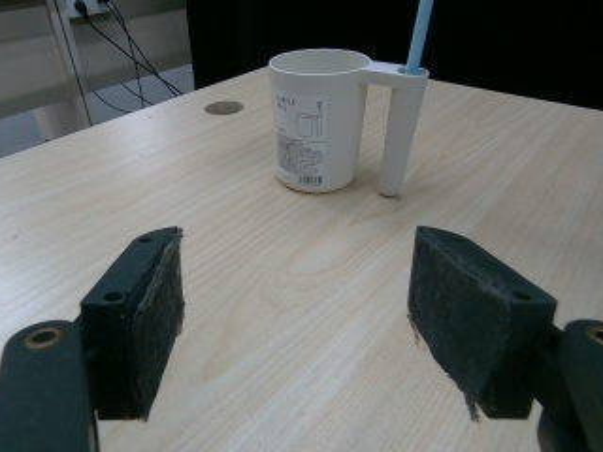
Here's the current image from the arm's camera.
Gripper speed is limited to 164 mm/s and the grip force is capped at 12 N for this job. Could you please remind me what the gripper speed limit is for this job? 164 mm/s
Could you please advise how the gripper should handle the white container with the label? Grip it gently around its body and keep it upright so that nothing tips out.
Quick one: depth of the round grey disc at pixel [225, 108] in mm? 499 mm
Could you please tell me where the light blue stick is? It is standing in the hollow handle of the white container.
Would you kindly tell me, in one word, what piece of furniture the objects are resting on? Table
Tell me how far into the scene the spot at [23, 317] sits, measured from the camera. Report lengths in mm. 224 mm
